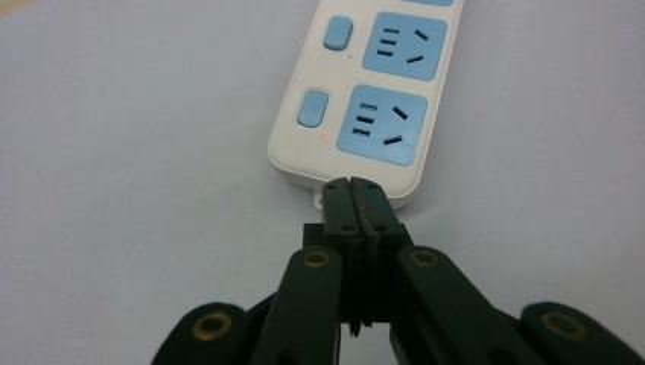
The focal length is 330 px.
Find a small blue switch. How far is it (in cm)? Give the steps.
Pixel: (314, 102)
Edge pixels: (307, 125), (318, 92)
Size in the image = sqrt((318 - 307)^2 + (125 - 92)^2) = 35 px
Physical size: about 1.7 cm
Depth = focal length * physical size / size in the image = 330 * 1.7 / 35 = 16.0 cm
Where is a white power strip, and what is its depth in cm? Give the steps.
Pixel: (352, 130)
Edge pixels: (292, 79), (436, 114)
Size in the image = sqrt((436 - 292)^2 + (114 - 79)^2) = 148 px
Physical size: about 6.9 cm
Depth = focal length * physical size / size in the image = 330 * 6.9 / 148 = 15.4 cm
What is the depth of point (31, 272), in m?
0.19
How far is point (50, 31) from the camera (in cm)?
23.6
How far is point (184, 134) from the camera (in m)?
0.20
